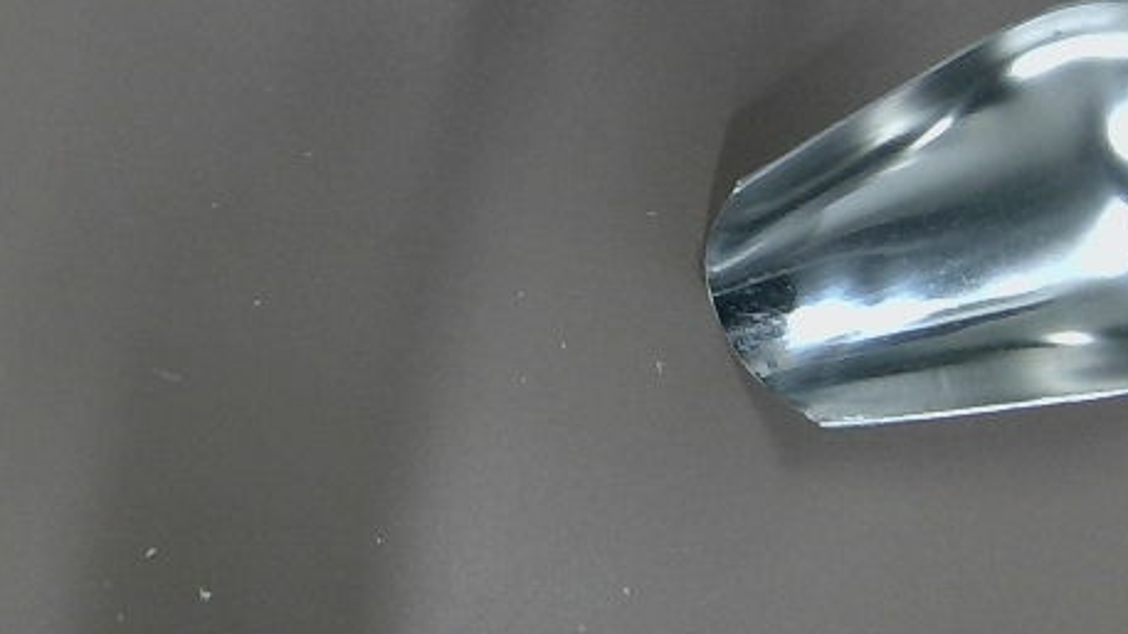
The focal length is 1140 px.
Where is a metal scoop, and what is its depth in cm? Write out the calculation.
Pixel: (1005, 238)
Edge pixels: (960, 55), (1003, 408)
Size in pixels = √((1003 − 960)² + (408 − 55)²) = 356 px
Physical size ≈ 9.4 cm
Depth = focal length × physical size / size in pixels = 1140 × 9.4 / 356 = 30.1 cm
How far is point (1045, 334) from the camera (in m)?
0.299
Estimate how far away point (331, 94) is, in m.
0.326
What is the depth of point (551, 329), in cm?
32.2
